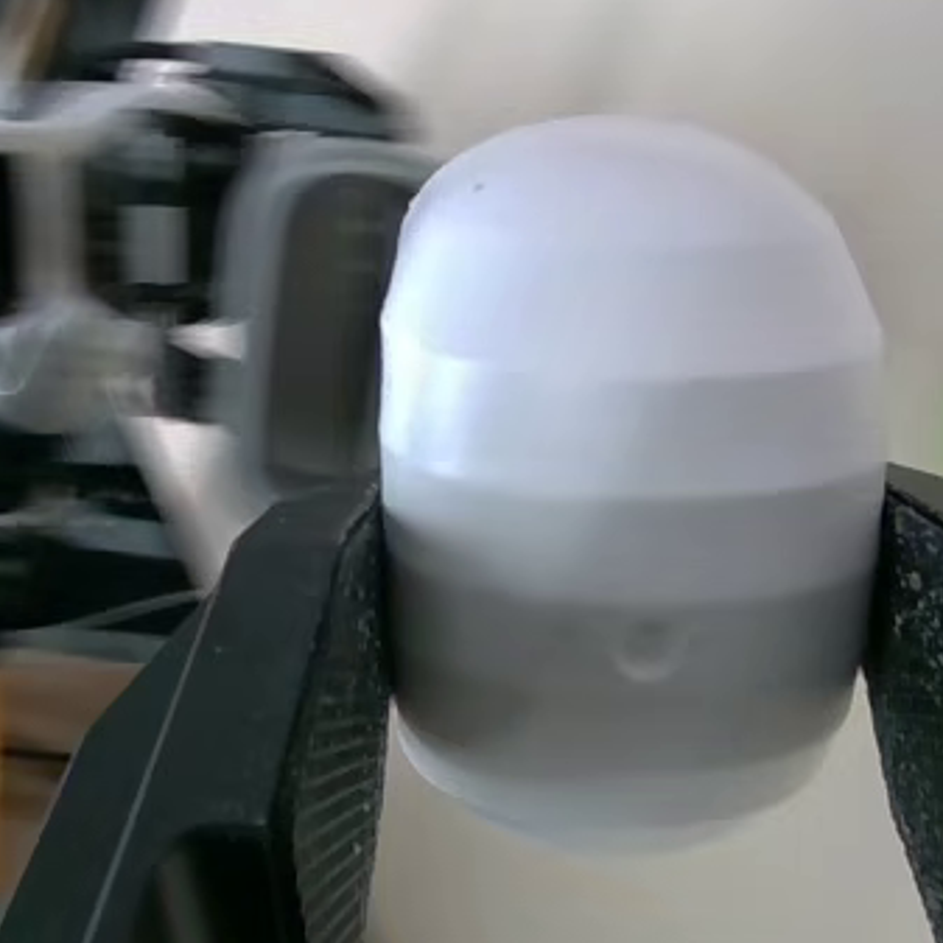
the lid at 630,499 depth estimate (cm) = 8
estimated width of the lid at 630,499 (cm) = 4
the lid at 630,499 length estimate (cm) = 6
